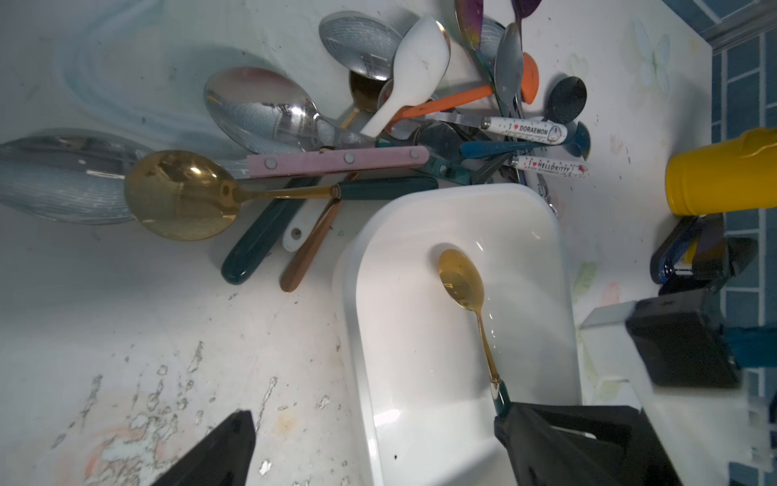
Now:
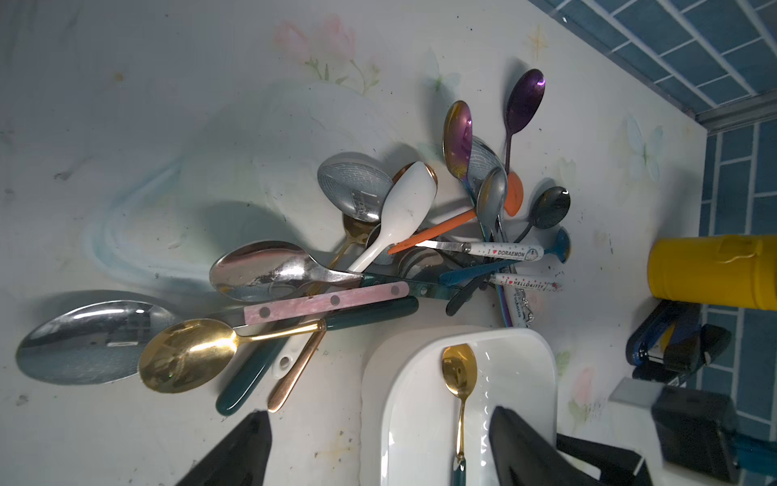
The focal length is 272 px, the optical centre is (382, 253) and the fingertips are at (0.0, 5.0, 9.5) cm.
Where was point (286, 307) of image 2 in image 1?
[295, 160]
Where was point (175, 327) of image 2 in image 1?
[165, 153]
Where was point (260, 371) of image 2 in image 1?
[269, 237]
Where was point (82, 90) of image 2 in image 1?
out of view
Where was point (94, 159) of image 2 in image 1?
out of view
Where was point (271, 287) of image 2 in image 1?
[276, 134]
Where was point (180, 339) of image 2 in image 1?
[173, 166]
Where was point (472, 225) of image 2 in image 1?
[488, 111]
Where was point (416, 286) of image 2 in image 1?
[434, 162]
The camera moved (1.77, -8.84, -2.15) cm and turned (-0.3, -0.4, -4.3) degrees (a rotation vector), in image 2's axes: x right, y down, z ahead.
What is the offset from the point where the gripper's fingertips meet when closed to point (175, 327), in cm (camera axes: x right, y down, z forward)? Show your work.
Same point in image 1: (165, 153)
Lens distortion: small
Corrected for the turn = (165, 153) rotated by (0.3, 0.4, 4.3) degrees = (176, 136)
Parallax in y = 136 − 327 = -191 px
Pixels from centre = 136 − 253 = -117 px
Depth = (focal length × move down − pixels from centre × move ahead) / parallax = (272 × (-8.84) − (-117) × (-2.15)) / (-191) = (-2404.48 − 251.55) / (-191) = -2656.03 / (-191) = 13.9 cm
Right of the camera ≈ -10.6 cm
Down from the camera ≈ 3.5 cm
Offset = (right, down, depth) − fingertips = (-10.6, 3.5, 13.9) − (0.0, 5.0, 9.5) = (-10.6, -1.5, 4.4) cm
Is that point where the fingertips would close? no
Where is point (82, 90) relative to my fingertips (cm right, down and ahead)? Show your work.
Same point in image 1: out of view, so can't triangulate
Depth by eye ≈ 14.8 cm
Right of the camera ≈ -16.3 cm
Down from the camera ≈ -8.3 cm
Offset = (right, down, depth) − fingertips = (-16.3, -8.3, 14.8) − (0.0, 5.0, 9.5) = (-16.3, -13.3, 5.3) cm
Is that point where the fingertips would close? no
